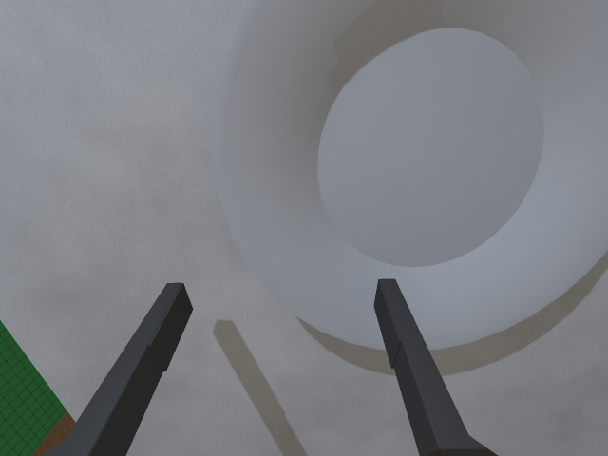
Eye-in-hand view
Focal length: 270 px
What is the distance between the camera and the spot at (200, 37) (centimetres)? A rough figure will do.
9 centimetres.

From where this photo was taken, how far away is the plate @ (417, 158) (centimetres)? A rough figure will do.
Roughly 10 centimetres.

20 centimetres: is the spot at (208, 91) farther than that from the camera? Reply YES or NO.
NO.

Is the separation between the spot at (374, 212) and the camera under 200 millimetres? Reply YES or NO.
YES.

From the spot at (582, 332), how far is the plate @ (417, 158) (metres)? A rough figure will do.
They're about 0.13 metres apart.

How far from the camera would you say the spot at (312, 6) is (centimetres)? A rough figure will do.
Depth: 7 centimetres.

